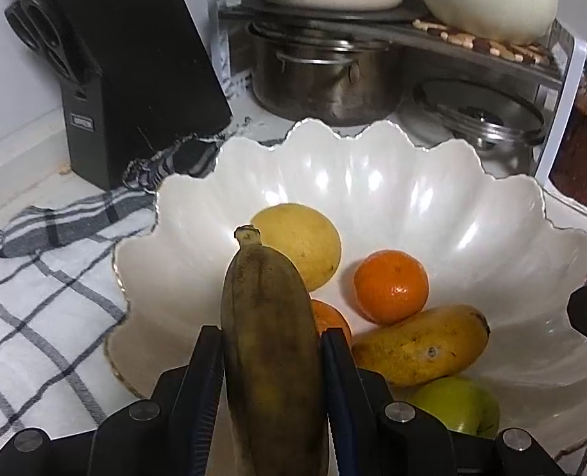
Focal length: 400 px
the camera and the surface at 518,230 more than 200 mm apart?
yes
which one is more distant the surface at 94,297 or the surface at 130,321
the surface at 94,297
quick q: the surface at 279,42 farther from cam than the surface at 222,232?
yes
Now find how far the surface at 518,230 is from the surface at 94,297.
312 mm
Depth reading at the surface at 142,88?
318 mm
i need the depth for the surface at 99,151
323 mm
